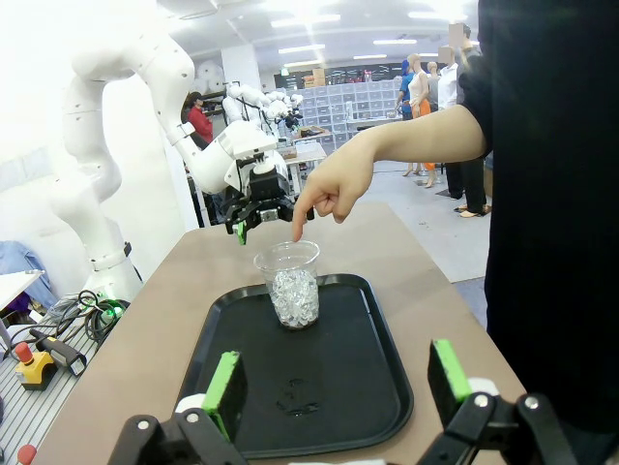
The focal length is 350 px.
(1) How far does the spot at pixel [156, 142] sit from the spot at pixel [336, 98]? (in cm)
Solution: 444.8
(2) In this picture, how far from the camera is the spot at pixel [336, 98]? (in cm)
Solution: 556.2
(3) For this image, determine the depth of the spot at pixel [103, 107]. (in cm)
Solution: 163.2
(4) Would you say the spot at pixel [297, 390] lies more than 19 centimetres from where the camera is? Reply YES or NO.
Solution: YES
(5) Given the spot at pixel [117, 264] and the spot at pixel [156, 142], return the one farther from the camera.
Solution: spot at pixel [156, 142]
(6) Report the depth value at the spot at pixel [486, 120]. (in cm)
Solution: 42.5
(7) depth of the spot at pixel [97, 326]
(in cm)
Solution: 75.6
